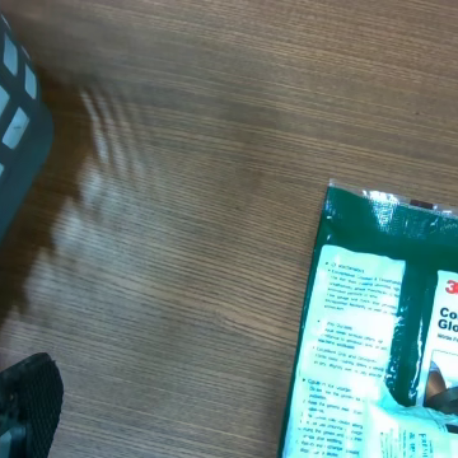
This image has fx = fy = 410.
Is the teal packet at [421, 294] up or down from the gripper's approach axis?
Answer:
down
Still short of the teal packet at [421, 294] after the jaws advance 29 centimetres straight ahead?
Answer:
nope
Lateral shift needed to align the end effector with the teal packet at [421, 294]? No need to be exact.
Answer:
right 0.09 metres
